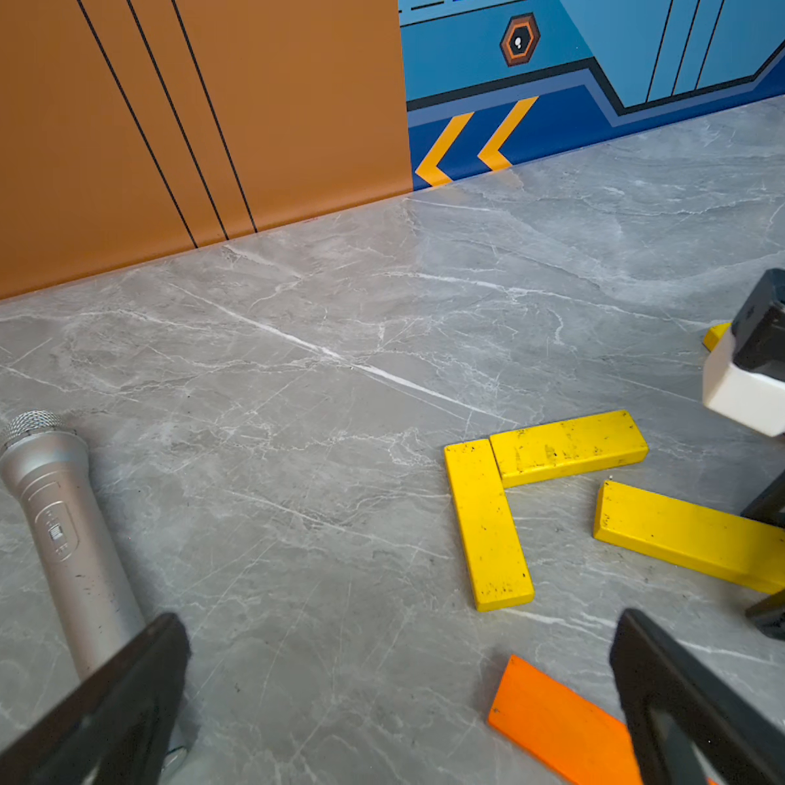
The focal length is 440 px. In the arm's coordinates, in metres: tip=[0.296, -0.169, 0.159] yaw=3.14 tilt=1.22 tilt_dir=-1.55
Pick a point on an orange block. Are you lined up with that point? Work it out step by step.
Orange block: at (566, 731)
Where the gripper would land if lowered vertically: (426, 733)
Gap right in the image ≈ 0.060 m
Gap up in the image ≈ -0.002 m
Image right, in the arm's axes = (cos(yaw), sin(yaw)) = (cos(3.14), sin(3.14)) = (-1.000, 0.002)
Image up, in the arm's axes = (-sin(yaw), cos(yaw)) = (-0.002, -1.000)
Move = gap right × image right + gap up × image up = 0.060 × (-1.000, 0.002) + (-0.002) × (-0.002, -1.000) = (-0.060, 0.002) m
New position = tip + move = (0.296, -0.169) + (-0.060, 0.002) = (0.236, -0.167) m
Distance to move = √((-0.060)² + 0.002²) = 0.060 m
Lined up (within 0.02 m)? 0.060 ≥ 0.02, so no
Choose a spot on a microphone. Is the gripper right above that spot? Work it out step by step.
Microphone: at (42, 453)
Where the gripper would land if lowered vertically: (426, 733)
Gap right in the image ≈ -0.234 m
Gap up in the image ≈ 0.133 m
Image right, in the arm's axes = (cos(yaw), sin(yaw)) = (cos(3.14), sin(3.14)) = (-1.000, 0.002)
Image up, in the arm's axes = (-sin(yaw), cos(yaw)) = (-0.002, -1.000)
Move = gap right × image right + gap up × image up = -0.234 × (-1.000, 0.002) + 0.133 × (-0.002, -1.000) = (0.234, -0.133) m
New position = tip + move = (0.296, -0.169) + (0.234, -0.133) = (0.530, -0.302) m
Distance to move = √(0.234² + (-0.133)²) = 0.269 m
Lined up (within 0.02 m)? 0.269 ≥ 0.02, so no
